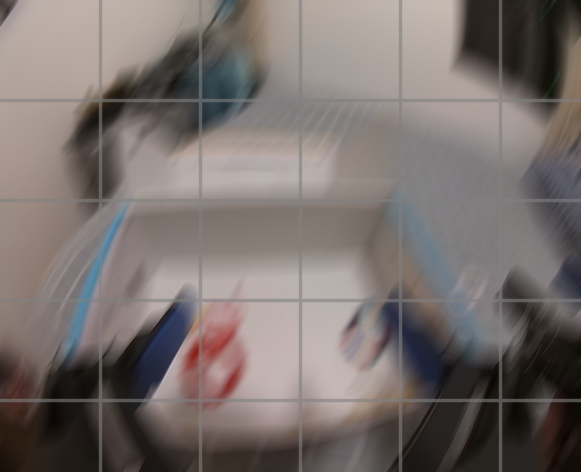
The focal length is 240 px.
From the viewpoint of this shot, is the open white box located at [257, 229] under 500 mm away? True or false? true
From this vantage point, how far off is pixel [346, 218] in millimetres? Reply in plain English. The photo places pixel [346, 218] at a depth of 295 mm.
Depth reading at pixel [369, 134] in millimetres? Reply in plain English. Measured from the camera, pixel [369, 134] is 333 mm away.
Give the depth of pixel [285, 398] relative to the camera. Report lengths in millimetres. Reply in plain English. The range from the camera to pixel [285, 398] is 206 mm.
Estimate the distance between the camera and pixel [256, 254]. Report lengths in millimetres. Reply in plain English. The z-distance from the camera to pixel [256, 254] is 319 mm.
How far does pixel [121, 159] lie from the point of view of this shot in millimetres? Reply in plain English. From the lens, pixel [121, 159] is about 220 mm away.
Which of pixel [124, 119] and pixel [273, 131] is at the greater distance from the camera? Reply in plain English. Checking pixel [124, 119] against pixel [273, 131], the farther from the camera turns out to be pixel [273, 131].
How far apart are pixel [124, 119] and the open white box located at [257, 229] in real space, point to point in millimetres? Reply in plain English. The distance separating pixel [124, 119] and the open white box located at [257, 229] is roughly 231 mm.
